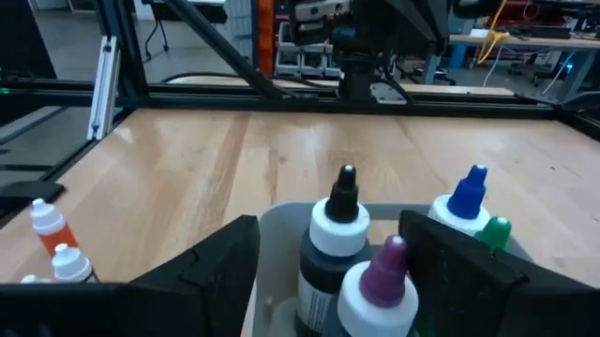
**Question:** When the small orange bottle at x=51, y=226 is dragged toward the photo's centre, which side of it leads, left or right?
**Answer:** Right.

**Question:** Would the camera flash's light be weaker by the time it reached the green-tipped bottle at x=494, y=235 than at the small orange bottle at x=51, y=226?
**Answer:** No.

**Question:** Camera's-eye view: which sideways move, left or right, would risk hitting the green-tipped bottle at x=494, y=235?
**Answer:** Right.

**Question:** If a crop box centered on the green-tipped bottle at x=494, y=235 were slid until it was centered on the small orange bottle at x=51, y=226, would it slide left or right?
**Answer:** Left.

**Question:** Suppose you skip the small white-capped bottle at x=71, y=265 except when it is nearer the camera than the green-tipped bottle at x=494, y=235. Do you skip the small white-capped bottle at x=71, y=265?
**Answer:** Yes.

